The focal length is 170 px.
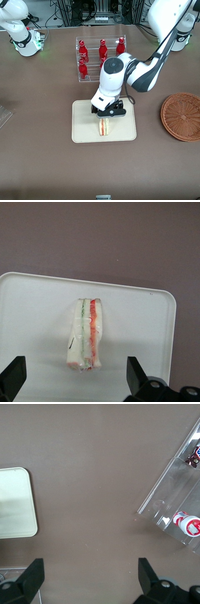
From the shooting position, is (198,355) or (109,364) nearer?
(109,364)

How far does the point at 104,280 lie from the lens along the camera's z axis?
0.369 meters

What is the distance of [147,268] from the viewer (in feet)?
1.265

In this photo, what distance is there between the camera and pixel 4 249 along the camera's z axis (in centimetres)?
33.7

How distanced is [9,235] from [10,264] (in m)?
0.059

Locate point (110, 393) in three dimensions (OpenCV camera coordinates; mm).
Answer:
(23, 195, 363)

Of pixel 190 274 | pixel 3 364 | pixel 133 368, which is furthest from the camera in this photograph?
pixel 190 274

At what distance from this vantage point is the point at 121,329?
0.370 meters

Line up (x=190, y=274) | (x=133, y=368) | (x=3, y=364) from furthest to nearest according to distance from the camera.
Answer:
(x=190, y=274)
(x=3, y=364)
(x=133, y=368)

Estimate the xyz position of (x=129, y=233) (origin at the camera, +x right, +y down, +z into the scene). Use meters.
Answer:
(0.064, -0.150, 0.381)

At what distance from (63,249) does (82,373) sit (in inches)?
10.35

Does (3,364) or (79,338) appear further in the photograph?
(3,364)

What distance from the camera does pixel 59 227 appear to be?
0.357 metres

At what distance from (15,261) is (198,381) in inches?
18.75

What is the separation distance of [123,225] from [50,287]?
8.14 inches

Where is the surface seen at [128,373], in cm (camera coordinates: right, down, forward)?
(2.3, 5.8, 14.0)

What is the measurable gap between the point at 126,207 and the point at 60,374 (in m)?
0.386

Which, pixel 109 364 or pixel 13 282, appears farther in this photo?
pixel 109 364

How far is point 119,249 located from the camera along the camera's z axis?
37.6 centimetres

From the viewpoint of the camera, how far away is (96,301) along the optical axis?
349 millimetres

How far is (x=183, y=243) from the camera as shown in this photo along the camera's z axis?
0.402 m

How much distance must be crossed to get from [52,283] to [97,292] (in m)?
0.093

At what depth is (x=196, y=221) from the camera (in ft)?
1.343
